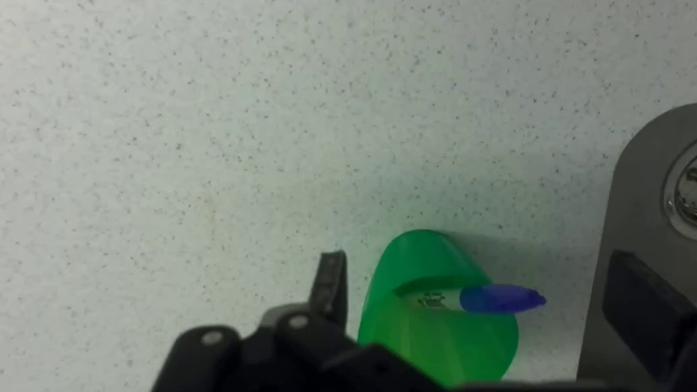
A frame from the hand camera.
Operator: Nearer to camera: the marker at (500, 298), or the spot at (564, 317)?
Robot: Checking the marker at (500, 298) against the spot at (564, 317), the one with less depth is the marker at (500, 298).
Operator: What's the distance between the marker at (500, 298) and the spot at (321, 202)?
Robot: A string stretched from the marker at (500, 298) to the spot at (321, 202) would measure 0.122 metres.
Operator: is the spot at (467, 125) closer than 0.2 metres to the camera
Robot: No
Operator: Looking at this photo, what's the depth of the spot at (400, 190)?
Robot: The range from the camera to the spot at (400, 190) is 0.293 metres.
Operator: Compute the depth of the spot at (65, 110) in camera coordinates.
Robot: The depth of the spot at (65, 110) is 0.282 metres.
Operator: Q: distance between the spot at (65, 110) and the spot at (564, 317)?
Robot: The 3D distance between the spot at (65, 110) and the spot at (564, 317) comes to 0.329 metres.
